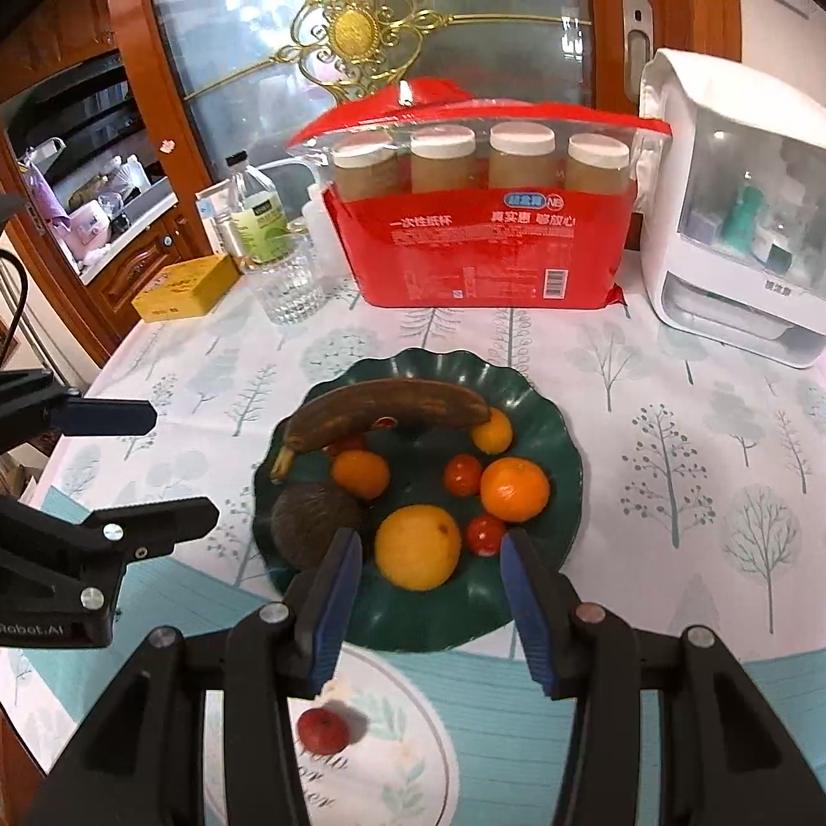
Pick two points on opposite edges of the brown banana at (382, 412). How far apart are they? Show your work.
True size ≈ 13.3 cm
Edges: (283, 442), (467, 388)
Size in pixels = sqrt((467 - 283)^2 + (442 - 388)^2) = 192 px
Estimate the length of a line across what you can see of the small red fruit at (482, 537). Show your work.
True size ≈ 2.7 cm
Edges: (476, 554), (491, 515)
Size in pixels = sqrt((491 - 476)^2 + (554 - 515)^2) = 42 px
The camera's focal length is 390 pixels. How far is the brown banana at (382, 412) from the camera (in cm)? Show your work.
Depth = focal length * true size / size in pixels = 390 * 13.3 / 192 = 27.0 cm
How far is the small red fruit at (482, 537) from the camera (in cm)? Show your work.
Depth = focal length * true size / size in pixels = 390 * 2.7 / 42 = 25.1 cm
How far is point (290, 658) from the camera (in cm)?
6.8
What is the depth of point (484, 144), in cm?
25.2
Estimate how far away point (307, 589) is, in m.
0.089
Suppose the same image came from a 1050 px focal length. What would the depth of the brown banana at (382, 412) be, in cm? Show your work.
Depth = focal length * true size / size in pixels = 1050 * 13.3 / 192 = 72.7 cm
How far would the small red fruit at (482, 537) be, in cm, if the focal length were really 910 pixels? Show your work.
Depth = focal length * true size / size in pixels = 910 * 2.7 / 42 = 58.5 cm
